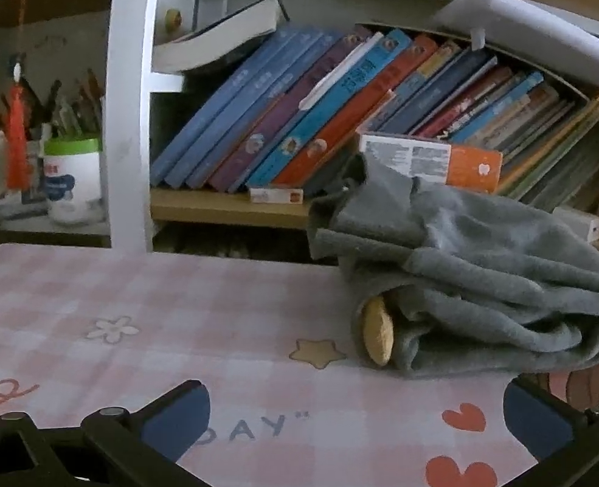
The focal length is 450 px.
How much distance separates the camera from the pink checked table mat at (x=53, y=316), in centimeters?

Approximately 30.2 centimeters

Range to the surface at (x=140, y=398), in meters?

Approximately 0.227 meters

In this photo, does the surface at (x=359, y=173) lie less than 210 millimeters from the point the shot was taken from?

No

